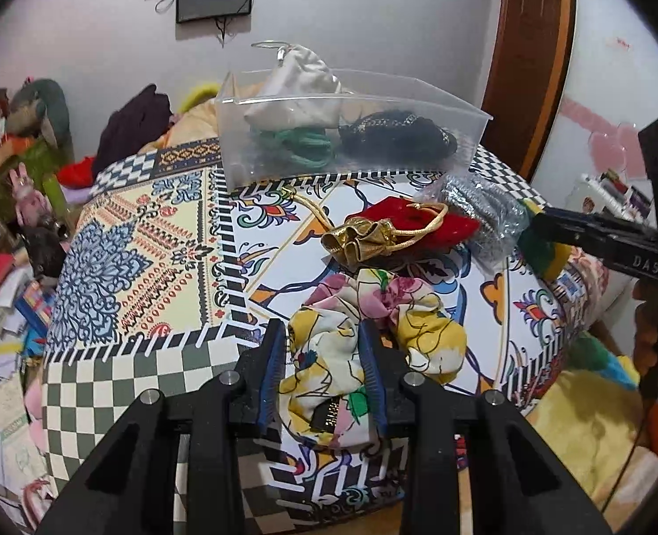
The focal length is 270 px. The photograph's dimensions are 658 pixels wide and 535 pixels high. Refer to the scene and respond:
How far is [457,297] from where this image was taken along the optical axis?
152 mm

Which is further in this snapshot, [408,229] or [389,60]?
[389,60]

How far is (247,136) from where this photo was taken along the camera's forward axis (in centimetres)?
17.6

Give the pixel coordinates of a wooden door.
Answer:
[531, 62]

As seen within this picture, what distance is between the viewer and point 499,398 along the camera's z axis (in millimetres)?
64

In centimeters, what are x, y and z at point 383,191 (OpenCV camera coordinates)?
(4.6, -6.4, 22.0)

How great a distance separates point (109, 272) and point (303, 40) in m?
1.660

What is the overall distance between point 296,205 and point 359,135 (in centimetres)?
7.9

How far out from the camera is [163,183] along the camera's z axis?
0.693 feet

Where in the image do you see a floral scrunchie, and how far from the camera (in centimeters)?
(330,345), 10.7 centimeters

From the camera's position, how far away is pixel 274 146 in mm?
191

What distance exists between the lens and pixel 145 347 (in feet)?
0.376

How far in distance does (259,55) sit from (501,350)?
1.673 m

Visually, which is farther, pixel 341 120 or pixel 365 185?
pixel 365 185

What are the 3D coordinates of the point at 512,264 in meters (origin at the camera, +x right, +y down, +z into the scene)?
(0.141, -0.001, 0.174)

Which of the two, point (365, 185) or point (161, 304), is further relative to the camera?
point (365, 185)

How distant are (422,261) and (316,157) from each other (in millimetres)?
119

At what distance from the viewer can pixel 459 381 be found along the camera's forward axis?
117 millimetres

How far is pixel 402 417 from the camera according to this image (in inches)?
2.62
